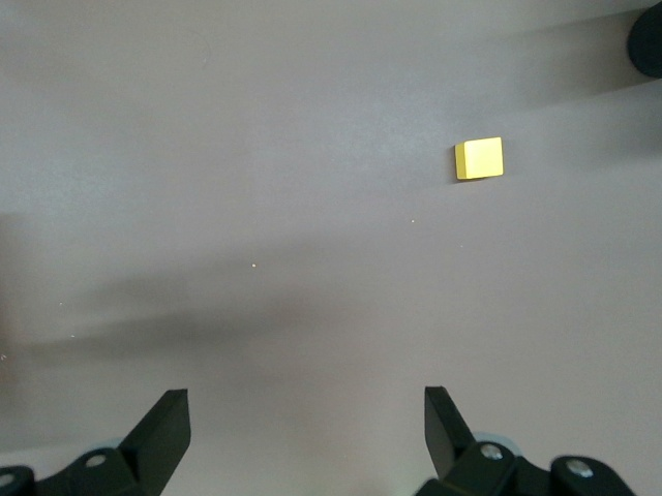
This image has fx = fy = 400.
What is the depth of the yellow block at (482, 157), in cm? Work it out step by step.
Physical span ≈ 5.9 cm
Edge pixels: (456, 161), (501, 155)
Apparent span = √((501 - 456)² + (161 - 155)²) = 45 px
Depth = focal length · physical span / apparent span = 400 · 5.9 / 45 = 52.4 cm
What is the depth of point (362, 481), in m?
0.662
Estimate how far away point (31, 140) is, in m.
0.583
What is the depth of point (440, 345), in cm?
62.1
